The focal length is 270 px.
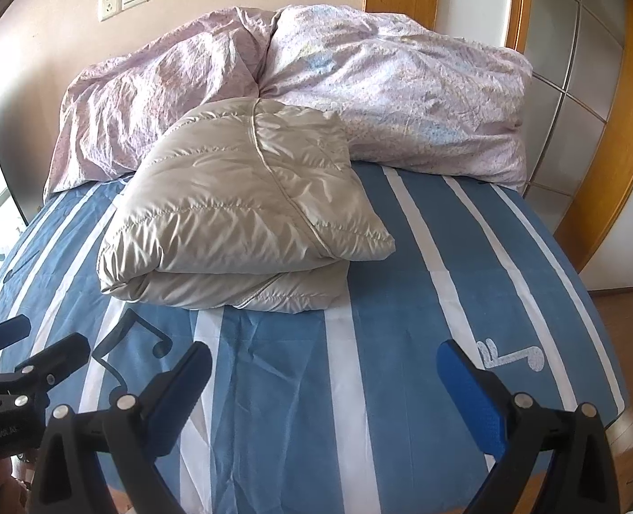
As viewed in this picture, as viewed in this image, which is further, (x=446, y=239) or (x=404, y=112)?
(x=404, y=112)

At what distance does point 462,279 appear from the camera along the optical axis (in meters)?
0.310

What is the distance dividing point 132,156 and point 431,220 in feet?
1.924

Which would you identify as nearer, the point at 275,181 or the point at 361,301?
the point at 275,181

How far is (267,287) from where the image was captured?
0.252 metres

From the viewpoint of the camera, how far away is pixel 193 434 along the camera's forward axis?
0.178 meters

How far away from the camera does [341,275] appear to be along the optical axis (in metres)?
0.276

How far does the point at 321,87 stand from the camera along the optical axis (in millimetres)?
453

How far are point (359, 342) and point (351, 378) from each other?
0.038m

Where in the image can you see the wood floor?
[629, 312]

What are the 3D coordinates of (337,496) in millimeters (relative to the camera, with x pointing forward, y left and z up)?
(149, -15, -184)

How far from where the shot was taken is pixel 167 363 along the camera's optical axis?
22.1cm

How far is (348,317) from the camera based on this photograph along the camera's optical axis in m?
0.269

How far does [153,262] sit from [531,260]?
50.4cm

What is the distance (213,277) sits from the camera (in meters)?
0.233

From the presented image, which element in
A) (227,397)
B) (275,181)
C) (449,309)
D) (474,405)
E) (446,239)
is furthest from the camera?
(446,239)

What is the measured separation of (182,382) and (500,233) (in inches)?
18.86

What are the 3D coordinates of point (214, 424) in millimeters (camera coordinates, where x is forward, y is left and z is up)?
(186, 88, -139)
